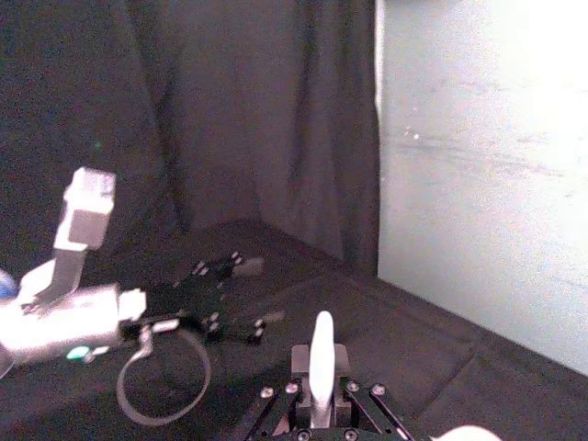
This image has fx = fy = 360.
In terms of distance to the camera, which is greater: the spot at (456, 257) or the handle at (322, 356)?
the spot at (456, 257)

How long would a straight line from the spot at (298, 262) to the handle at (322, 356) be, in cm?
about 52.5 cm

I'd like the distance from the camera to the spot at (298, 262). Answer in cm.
about 66.3 cm

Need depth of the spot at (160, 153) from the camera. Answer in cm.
about 72.5 cm

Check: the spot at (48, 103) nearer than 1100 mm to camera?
yes

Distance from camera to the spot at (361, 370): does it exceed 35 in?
no

